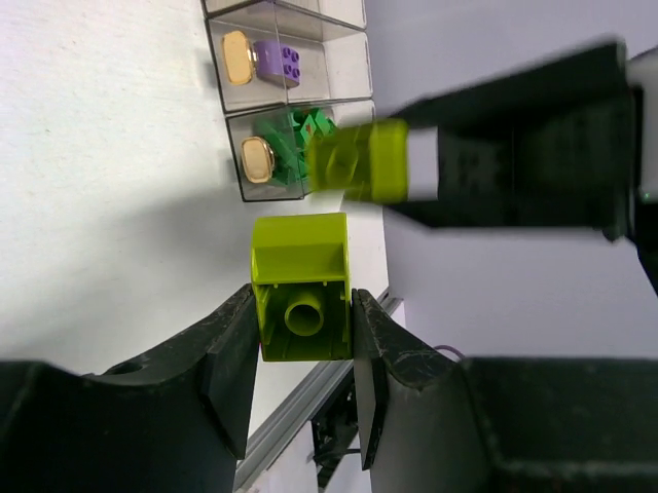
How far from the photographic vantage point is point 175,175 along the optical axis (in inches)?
12.18

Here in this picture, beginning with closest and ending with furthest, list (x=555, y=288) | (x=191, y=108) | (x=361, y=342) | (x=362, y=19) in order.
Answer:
(x=361, y=342) → (x=191, y=108) → (x=362, y=19) → (x=555, y=288)

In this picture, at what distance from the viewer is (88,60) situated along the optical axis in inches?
9.75

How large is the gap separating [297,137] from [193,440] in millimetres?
370

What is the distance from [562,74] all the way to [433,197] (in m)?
0.077

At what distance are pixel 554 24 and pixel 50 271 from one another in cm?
70.9

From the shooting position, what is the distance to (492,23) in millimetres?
622

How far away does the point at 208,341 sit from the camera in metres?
0.091

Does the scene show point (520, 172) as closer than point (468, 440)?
No

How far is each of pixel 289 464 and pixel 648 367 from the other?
48.1 centimetres

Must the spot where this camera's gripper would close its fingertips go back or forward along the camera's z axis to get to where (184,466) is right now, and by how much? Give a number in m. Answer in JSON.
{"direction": "back", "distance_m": 0.080}

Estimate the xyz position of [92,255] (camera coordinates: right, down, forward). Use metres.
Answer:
(-0.144, 0.003, 0.251)

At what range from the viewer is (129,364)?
77 mm

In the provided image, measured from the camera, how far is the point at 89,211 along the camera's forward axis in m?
0.249

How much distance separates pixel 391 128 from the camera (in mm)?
190

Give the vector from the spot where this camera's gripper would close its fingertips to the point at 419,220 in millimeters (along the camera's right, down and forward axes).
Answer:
(56, -32, 59)

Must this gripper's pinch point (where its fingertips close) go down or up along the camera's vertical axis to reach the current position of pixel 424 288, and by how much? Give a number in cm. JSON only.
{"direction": "down", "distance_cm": 5.7}

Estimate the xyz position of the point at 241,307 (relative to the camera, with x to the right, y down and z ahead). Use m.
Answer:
(-0.023, 0.017, 0.117)

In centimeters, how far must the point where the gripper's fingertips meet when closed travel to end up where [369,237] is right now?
53.0

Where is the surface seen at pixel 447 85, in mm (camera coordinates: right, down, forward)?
(212, -277, 673)

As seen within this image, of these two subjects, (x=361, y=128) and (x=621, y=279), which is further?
(x=621, y=279)

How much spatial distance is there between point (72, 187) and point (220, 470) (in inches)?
8.54

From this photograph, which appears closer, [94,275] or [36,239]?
[36,239]

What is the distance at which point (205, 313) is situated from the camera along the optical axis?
13.37 inches

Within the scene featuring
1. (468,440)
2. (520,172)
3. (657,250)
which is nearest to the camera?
(468,440)

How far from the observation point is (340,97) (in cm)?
53.4

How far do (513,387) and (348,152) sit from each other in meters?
0.172
